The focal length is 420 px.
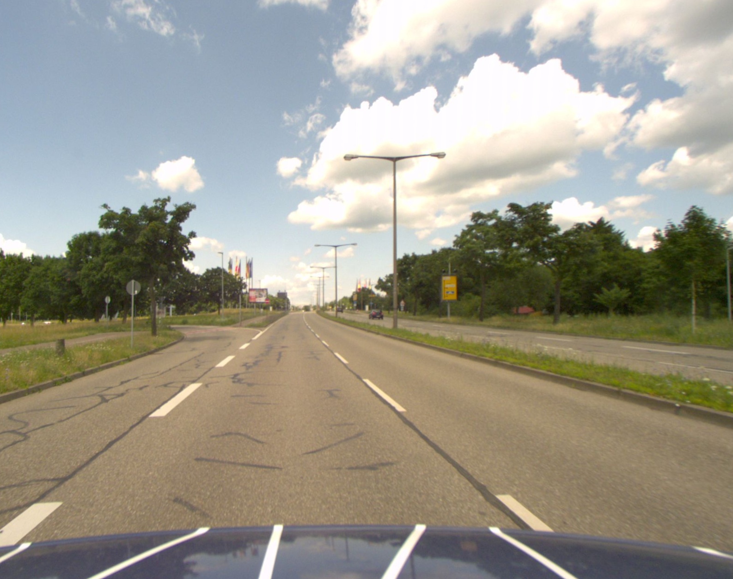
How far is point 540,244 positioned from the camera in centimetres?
3180

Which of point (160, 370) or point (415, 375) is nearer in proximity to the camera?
point (415, 375)

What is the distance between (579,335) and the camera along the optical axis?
2833 cm

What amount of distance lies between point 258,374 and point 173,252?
640 inches

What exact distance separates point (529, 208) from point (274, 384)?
27.8 metres

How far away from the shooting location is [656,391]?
7.83 metres

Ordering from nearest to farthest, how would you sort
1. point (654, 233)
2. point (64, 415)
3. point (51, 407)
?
point (64, 415) → point (51, 407) → point (654, 233)

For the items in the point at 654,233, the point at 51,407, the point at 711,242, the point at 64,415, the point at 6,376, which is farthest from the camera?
the point at 654,233

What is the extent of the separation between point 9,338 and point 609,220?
85.4 meters

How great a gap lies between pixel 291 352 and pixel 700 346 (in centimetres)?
1734

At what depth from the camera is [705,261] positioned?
23.3 metres

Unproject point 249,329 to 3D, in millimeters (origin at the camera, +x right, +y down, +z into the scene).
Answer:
(-10337, 3450, 35123)

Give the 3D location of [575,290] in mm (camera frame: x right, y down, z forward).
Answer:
(30321, 495, 72218)

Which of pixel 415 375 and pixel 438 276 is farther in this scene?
pixel 438 276

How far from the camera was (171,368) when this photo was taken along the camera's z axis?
1220 cm

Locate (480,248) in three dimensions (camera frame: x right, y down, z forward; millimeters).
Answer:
(9920, -3688, 42532)

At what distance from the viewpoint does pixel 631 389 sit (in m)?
7.95

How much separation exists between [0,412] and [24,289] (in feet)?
247

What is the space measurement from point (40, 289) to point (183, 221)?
43747 mm

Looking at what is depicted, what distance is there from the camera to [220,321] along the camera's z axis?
47.0m

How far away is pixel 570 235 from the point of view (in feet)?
101

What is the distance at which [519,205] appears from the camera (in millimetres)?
32560

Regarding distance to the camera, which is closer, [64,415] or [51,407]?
[64,415]
